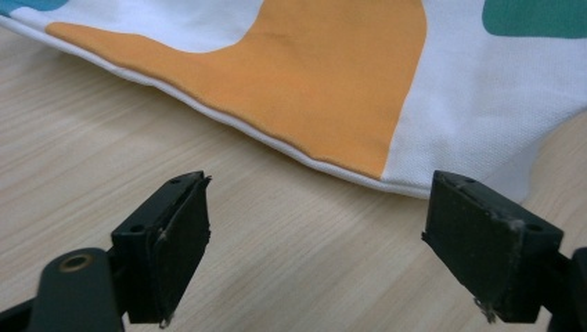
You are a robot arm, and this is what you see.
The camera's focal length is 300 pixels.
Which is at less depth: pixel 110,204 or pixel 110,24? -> pixel 110,204
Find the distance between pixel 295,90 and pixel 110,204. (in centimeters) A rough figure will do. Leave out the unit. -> 11
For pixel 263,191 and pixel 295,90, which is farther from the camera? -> pixel 295,90
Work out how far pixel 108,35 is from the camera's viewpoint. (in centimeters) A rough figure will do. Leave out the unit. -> 18
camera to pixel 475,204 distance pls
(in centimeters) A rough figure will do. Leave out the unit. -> 7
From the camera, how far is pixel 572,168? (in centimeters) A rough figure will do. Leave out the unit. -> 16
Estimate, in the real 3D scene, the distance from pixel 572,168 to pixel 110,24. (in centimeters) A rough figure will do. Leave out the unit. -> 29
